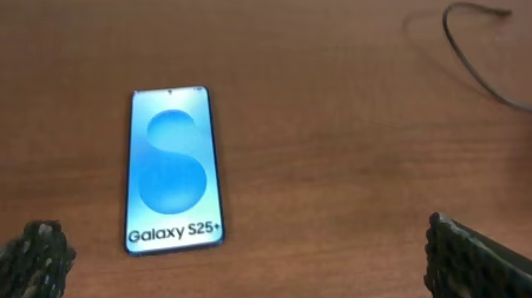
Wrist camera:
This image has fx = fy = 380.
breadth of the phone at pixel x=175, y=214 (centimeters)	7
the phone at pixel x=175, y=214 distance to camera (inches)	12
